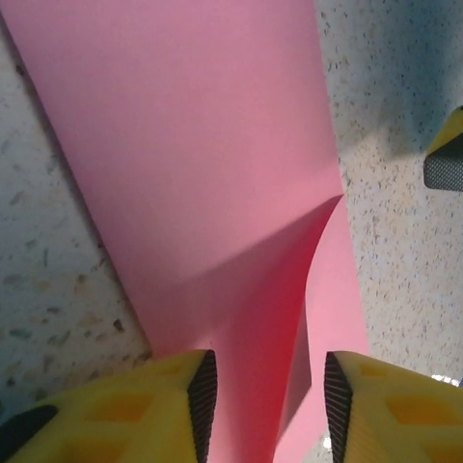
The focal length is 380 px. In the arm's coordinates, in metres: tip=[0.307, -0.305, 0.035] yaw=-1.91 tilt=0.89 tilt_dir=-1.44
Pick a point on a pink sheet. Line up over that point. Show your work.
Pink sheet: pixel (186, 106)
Going straight down, the gripper lands at: (211, 342)
Gap right in the image ≈ -0.008 m
Gap up in the image ≈ 0.065 m
Image right, in the arm's axes = (cos(yaw), sin(yaw)) = (cos(-1.91), sin(-1.91)) = (-0.333, -0.943)
Image up, in the arm's axes = (-sin(yaw), cos(yaw)) = (0.943, -0.333)
Move = gap right × image right + gap up × image up = -0.008 × (-0.333, -0.943) + 0.065 × (0.943, -0.333) = (0.064, -0.014) m
Target = tip + move = (0.307, -0.305) + (0.064, -0.014) = (0.371, -0.319) m
Length of the move = √(0.064² + (-0.014)²) = 0.066 m
Lined up before moving (within 0.02 m)? 0.066 ≥ 0.02, so no
